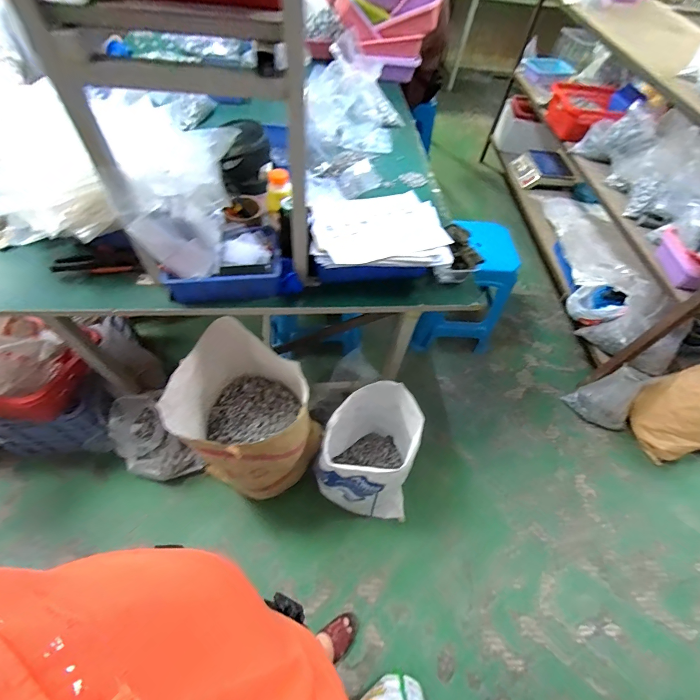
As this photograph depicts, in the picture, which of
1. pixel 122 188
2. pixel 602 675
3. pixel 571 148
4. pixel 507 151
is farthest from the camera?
pixel 507 151

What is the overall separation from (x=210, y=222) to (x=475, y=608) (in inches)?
52.17

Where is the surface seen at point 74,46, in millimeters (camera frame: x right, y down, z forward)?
(-385, -425, 494)

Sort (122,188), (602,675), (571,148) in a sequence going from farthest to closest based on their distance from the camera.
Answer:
(571,148), (602,675), (122,188)

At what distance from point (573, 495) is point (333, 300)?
1.15 m

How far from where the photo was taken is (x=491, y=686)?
0.99 meters

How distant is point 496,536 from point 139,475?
48.49 inches

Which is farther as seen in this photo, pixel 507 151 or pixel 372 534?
pixel 507 151

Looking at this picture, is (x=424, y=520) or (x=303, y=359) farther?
(x=303, y=359)

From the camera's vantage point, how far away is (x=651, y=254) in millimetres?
1219

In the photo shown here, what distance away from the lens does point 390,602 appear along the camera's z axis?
110.1 cm

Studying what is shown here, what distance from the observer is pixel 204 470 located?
1.26 meters

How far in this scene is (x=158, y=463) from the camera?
120.9 centimetres

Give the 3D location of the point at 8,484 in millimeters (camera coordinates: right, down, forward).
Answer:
(-1175, 464, 1218)

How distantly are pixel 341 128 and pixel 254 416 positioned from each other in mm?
1011

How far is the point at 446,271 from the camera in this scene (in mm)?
866

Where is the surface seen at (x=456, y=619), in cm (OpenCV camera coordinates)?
(32.2, 82.0, 107.5)

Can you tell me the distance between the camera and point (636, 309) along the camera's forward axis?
4.377ft

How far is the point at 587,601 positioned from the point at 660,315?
1.01 meters

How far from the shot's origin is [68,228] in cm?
75.7

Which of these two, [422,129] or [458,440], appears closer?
[458,440]

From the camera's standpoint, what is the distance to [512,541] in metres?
1.17

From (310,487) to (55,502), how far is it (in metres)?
0.85
